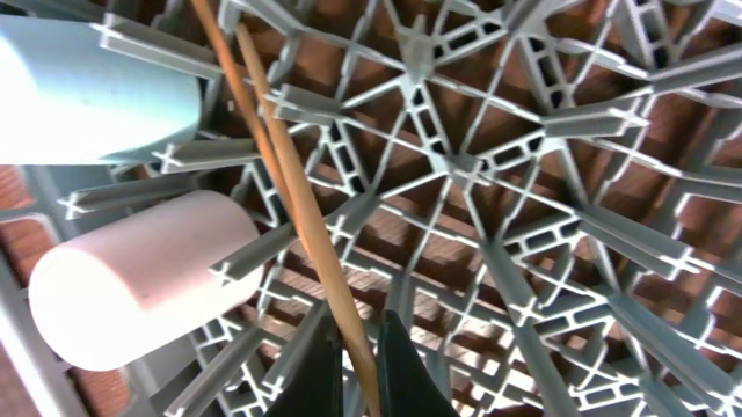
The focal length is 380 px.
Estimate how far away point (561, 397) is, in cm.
15.6
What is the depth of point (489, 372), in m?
0.231
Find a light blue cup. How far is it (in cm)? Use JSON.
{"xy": [96, 105], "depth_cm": 15.9}
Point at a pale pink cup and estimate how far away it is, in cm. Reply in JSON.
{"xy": [124, 289], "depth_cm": 14.9}
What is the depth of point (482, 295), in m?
0.221
